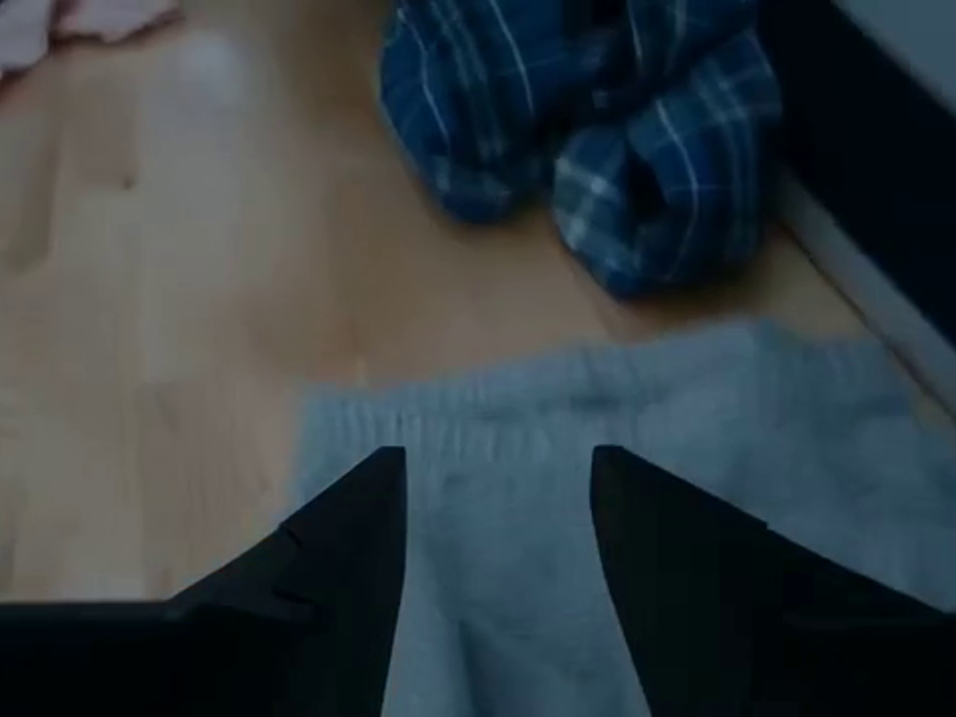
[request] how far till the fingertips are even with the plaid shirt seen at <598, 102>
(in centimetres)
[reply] 17 cm
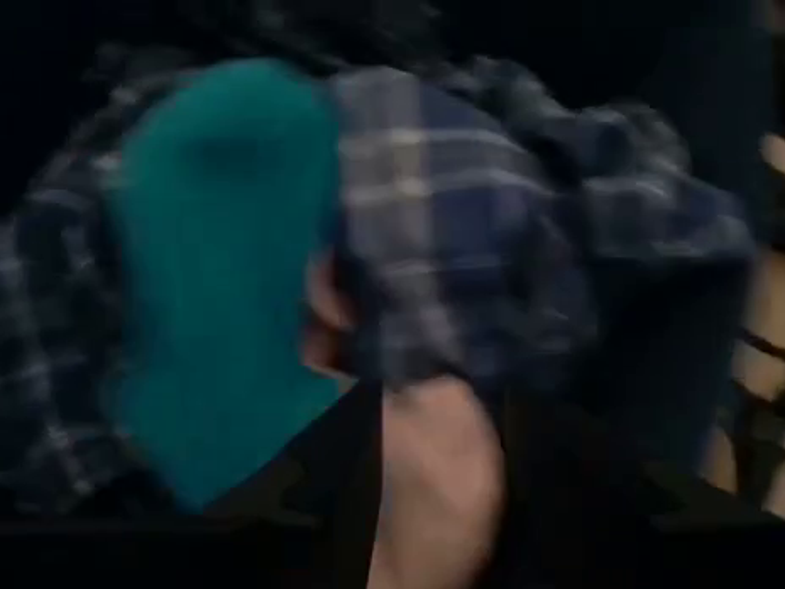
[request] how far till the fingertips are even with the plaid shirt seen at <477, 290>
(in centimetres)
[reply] 7 cm
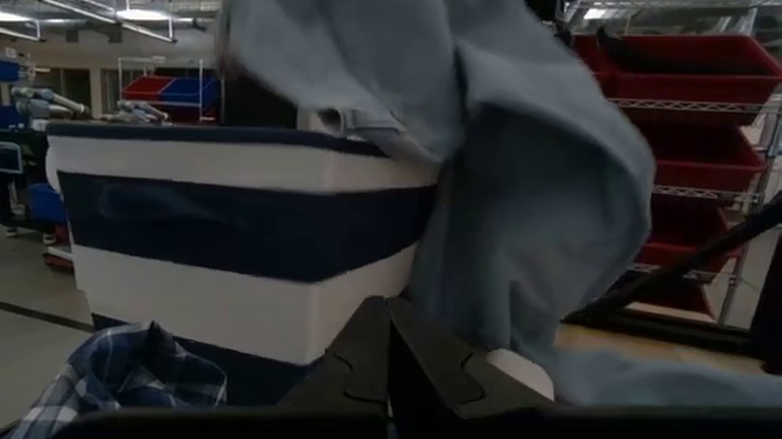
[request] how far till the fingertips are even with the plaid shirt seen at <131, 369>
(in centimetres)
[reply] 6 cm
